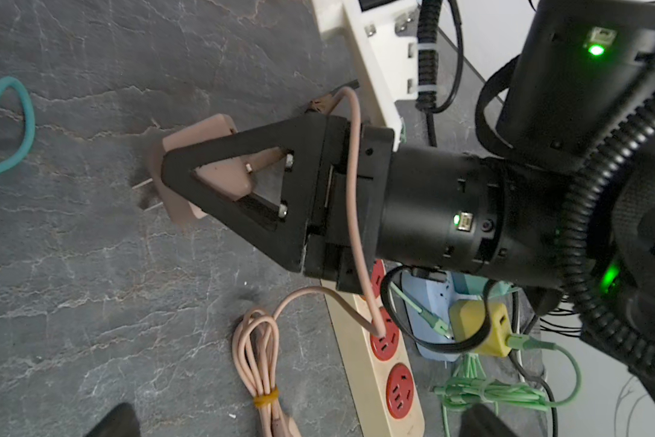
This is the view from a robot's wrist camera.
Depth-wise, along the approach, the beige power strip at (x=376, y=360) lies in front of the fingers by 156 millimetres.
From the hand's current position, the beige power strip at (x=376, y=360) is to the right.
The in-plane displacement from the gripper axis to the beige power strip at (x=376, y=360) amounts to 57 millimetres right and 159 millimetres down.
